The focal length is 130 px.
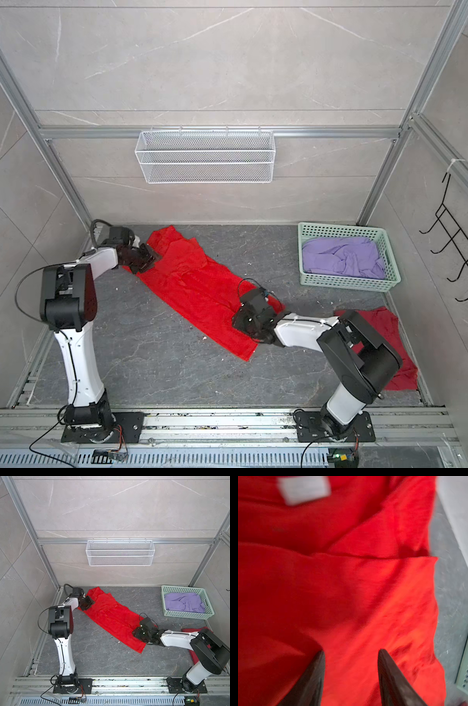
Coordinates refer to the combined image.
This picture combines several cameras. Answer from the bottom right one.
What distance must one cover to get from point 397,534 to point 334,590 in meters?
0.078

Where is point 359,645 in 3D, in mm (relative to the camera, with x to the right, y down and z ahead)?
(6, 43, 113)

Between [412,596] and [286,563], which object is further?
[412,596]

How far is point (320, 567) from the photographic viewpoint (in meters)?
0.084

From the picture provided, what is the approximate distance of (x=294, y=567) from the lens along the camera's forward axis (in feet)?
0.251

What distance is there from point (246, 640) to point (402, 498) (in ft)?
0.503

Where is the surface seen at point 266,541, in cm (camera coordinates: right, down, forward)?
(-4.6, -2.5, 6.8)

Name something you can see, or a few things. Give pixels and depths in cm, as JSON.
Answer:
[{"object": "white neck label", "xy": [305, 489], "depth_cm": 7.2}]

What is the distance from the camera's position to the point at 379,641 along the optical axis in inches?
5.05

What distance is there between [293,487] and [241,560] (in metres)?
0.046

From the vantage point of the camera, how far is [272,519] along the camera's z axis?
67 millimetres

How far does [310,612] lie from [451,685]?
1.785 ft

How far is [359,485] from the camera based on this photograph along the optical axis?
9.1cm

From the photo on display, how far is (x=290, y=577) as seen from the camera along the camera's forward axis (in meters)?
0.077

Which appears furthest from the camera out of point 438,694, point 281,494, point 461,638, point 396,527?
point 461,638

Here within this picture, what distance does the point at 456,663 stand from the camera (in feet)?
1.368

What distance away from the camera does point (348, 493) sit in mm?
86
